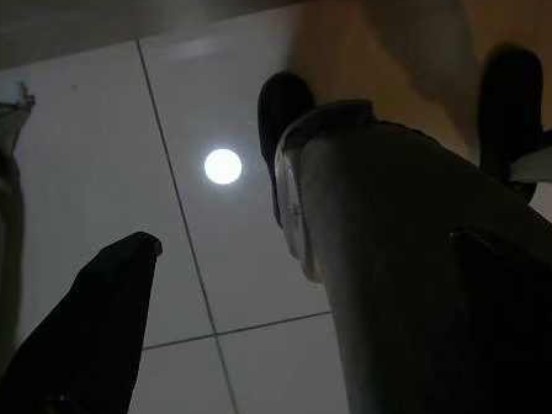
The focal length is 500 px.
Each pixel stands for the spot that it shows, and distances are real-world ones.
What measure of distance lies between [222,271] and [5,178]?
295mm

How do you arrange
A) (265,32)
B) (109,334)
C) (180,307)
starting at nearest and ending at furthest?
1. (109,334)
2. (265,32)
3. (180,307)

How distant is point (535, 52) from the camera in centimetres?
58.9

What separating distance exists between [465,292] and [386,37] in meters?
0.524

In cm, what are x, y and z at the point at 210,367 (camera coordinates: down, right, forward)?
(22.9, -9.5, 72.2)

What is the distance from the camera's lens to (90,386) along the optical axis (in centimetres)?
7.3

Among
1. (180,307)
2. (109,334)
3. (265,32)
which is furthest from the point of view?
(180,307)

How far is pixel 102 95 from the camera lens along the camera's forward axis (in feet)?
1.957

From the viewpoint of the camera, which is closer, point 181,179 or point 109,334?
point 109,334

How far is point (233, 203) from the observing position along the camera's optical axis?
0.647 meters

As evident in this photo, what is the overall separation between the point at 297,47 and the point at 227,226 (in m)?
0.244

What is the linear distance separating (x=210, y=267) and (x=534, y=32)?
1.641 ft

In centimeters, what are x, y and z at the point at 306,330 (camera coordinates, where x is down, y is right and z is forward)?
(17.3, 4.2, 71.0)

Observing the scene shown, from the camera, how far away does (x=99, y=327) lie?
0.253 ft

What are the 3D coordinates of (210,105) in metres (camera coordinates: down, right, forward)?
(-0.126, -0.082, 0.606)

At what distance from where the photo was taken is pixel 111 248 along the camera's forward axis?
100mm

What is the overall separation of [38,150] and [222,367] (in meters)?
0.387

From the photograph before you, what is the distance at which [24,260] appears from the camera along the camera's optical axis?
656 millimetres

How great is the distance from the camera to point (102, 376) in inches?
3.09

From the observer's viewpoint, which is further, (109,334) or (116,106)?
(116,106)

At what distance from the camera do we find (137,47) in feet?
1.913

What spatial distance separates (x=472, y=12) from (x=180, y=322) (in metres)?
0.547

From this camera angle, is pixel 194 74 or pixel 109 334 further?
pixel 194 74
